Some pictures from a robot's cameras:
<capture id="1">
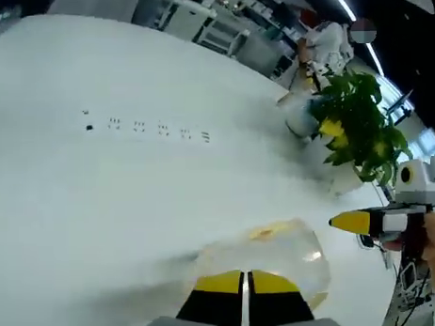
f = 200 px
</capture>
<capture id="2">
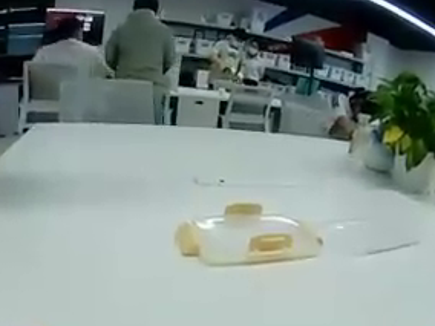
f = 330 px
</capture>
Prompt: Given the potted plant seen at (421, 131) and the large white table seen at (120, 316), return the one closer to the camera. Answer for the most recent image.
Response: the large white table

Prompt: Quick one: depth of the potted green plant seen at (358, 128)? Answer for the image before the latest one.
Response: about 38.0 centimeters

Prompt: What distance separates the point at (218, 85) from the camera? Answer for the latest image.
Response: about 431.2 centimeters

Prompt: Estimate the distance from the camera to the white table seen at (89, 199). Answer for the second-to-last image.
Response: about 19.7 centimeters

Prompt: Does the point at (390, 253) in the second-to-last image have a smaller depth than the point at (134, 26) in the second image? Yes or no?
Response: yes

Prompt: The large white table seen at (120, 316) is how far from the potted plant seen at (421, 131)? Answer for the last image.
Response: about 81.0 centimeters

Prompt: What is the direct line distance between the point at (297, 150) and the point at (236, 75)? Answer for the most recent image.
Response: about 347.0 centimeters

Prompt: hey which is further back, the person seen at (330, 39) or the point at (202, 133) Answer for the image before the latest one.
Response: the person seen at (330, 39)

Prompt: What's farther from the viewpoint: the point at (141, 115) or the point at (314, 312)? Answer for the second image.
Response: the point at (141, 115)

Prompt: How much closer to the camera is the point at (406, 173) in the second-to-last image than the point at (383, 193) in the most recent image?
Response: 57.7 centimeters

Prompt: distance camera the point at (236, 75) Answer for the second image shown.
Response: about 436.0 centimeters

